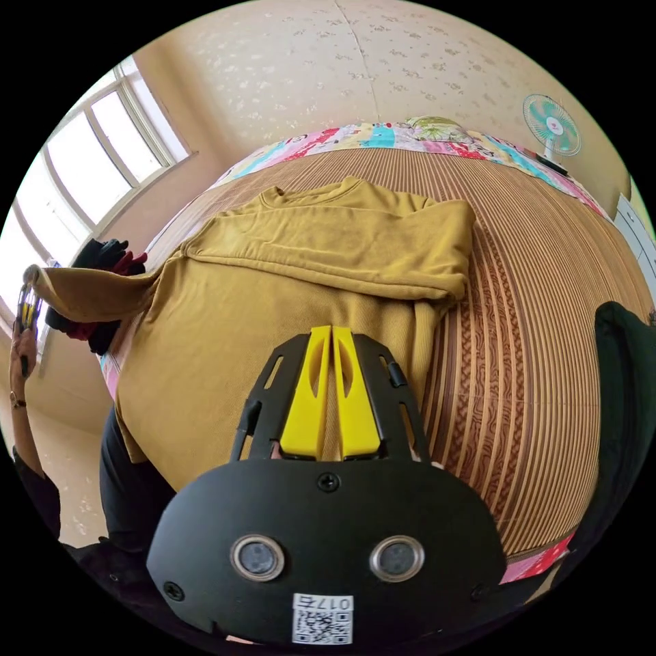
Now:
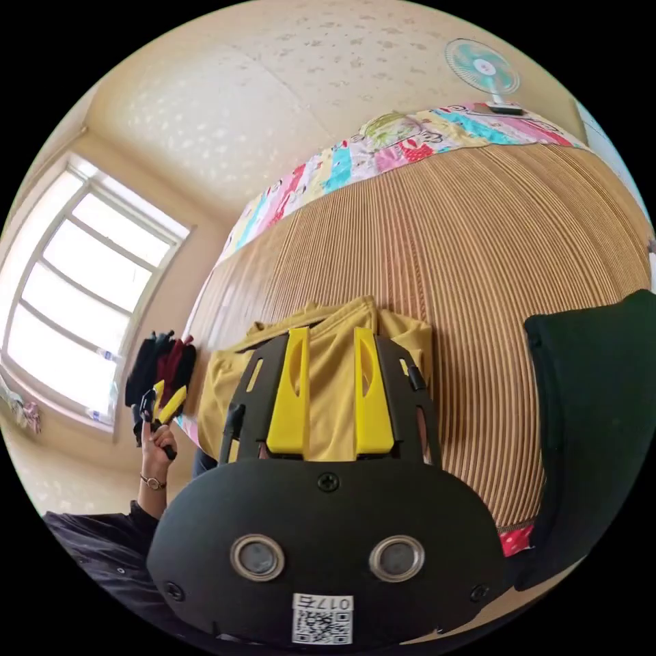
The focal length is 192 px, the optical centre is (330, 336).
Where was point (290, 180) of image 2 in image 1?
[317, 136]
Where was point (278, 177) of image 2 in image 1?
[304, 131]
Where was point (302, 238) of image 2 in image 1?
[328, 171]
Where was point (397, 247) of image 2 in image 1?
hidden
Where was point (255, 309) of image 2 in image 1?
hidden
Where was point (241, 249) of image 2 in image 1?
[240, 178]
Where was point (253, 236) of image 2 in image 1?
[260, 168]
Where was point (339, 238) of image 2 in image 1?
[381, 179]
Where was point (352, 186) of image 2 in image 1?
[397, 150]
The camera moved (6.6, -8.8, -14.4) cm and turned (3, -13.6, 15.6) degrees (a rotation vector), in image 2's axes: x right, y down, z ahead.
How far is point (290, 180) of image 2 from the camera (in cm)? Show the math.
Match in image 1: (317, 136)
Lens distortion: too large to triangulate
Depth by eye ≈ 100.5 cm
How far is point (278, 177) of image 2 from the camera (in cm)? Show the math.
Match in image 1: (304, 131)
Lens distortion: too large to triangulate
Depth by eye ≈ 114.6 cm
